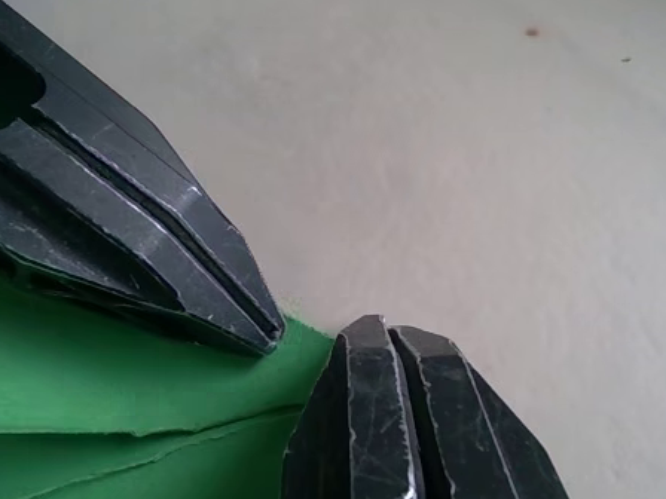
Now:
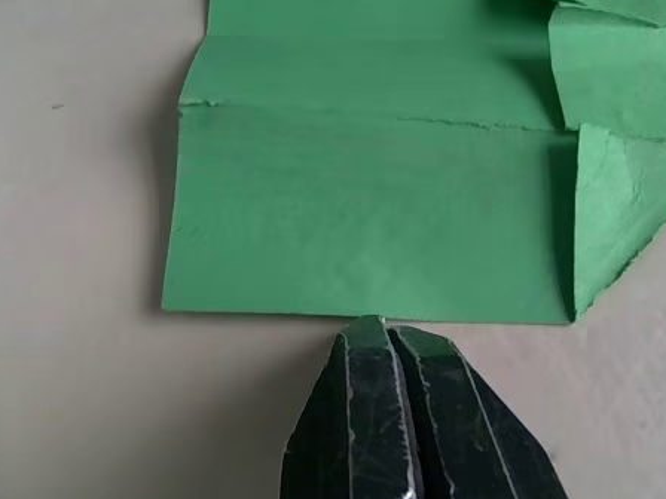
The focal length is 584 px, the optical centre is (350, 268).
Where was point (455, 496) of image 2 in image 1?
on the gripper
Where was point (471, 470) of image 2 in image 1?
on the gripper
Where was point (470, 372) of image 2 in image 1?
on the gripper
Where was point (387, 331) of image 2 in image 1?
on the gripper
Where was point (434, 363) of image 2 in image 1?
on the gripper
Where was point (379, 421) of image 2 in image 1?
on the gripper
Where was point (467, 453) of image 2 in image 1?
on the gripper
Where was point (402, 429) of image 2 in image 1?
on the gripper
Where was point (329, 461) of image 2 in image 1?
on the gripper
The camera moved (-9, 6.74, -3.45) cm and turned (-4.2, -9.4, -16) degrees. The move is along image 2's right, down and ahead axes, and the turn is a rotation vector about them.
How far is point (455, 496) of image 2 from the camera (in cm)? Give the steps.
Same point in image 1: it moves with the camera, so can't triangulate
Estimated depth ≈ 5.8 cm
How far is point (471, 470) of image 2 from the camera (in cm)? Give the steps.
Same point in image 1: it moves with the camera, so can't triangulate
Estimated depth ≈ 6.1 cm
